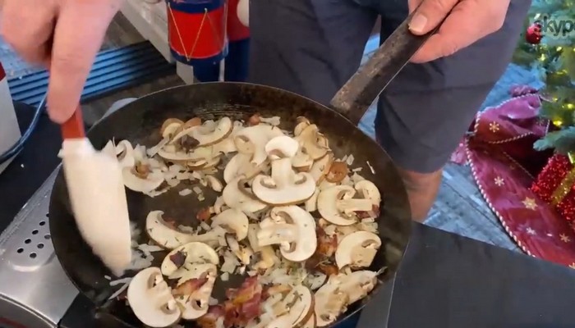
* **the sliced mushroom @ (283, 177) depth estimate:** 32 inches
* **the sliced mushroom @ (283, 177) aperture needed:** 2 inches
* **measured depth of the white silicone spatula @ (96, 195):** 28 inches
